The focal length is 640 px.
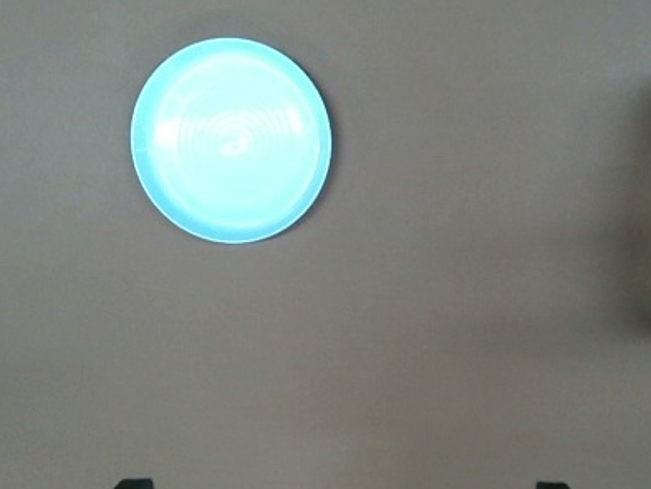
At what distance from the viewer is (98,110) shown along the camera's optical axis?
63.2cm

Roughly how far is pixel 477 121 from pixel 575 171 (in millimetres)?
105

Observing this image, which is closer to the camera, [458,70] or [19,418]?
[458,70]

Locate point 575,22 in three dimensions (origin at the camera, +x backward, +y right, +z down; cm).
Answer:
(-57.8, 23.0, -20.4)

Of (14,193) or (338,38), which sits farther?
(14,193)

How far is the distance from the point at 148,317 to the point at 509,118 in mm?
400

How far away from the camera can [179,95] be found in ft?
2.02

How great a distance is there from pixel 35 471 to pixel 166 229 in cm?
29.5

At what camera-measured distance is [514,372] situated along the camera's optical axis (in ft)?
2.04

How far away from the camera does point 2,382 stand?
67.5cm

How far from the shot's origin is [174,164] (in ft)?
2.05

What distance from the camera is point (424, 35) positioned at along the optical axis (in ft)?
1.95

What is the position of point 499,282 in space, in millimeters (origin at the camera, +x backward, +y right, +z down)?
(-613, 170, 37)

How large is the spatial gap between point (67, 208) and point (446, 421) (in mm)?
428

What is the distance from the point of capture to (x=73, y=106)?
633 mm

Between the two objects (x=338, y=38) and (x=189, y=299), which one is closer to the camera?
(x=338, y=38)

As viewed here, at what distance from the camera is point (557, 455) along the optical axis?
2.059 feet

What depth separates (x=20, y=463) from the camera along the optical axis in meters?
0.68

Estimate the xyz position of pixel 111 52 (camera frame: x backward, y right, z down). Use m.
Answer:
(-0.624, -0.197, -0.178)

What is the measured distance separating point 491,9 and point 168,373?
0.47 metres

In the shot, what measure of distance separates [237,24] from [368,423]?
404mm
